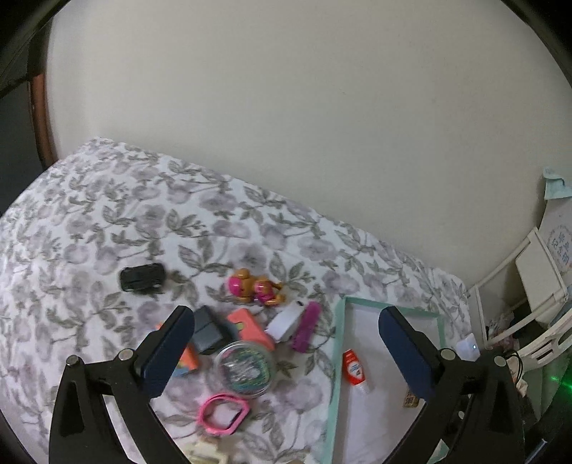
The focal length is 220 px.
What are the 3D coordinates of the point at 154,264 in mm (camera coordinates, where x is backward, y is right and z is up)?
(-275, -188, -27)

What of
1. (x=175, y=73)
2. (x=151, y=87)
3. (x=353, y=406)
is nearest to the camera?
(x=353, y=406)

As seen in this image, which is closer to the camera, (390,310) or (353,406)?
(390,310)

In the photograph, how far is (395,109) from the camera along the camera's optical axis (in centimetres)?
30.4

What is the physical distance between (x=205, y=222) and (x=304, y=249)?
0.19 m

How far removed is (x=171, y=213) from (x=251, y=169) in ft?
0.67

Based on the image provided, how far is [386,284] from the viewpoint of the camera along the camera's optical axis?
0.39m

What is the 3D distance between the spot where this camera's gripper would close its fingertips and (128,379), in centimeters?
9.7

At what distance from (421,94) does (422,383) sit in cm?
42.8

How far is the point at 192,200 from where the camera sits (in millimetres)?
402

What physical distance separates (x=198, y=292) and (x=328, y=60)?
1.449ft

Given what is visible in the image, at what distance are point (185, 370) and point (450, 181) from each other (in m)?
0.56

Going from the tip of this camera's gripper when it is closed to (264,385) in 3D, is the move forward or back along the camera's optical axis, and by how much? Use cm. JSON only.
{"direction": "forward", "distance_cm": 7.9}

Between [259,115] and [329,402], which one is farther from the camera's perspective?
[259,115]

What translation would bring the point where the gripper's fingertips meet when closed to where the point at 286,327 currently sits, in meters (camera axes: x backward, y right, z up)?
(-0.126, 0.002, -0.065)

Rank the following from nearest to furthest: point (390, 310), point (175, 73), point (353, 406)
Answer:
point (390, 310), point (353, 406), point (175, 73)

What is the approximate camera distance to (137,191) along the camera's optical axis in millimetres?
379

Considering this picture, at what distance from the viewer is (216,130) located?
0.43 m

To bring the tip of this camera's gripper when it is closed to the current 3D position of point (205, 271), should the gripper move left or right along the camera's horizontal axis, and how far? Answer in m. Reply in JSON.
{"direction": "left", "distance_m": 0.120}

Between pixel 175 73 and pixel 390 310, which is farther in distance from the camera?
pixel 175 73

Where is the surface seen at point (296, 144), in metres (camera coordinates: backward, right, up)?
(-0.407, 0.023, 0.203)

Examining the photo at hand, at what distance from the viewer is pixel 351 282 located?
1.228 ft

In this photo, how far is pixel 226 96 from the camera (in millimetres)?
370

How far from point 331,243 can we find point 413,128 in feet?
0.92

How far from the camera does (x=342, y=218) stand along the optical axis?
1.598 feet

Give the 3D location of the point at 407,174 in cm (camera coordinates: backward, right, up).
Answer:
(-37.7, 24.5, 14.4)

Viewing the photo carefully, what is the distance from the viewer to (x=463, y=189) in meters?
0.35
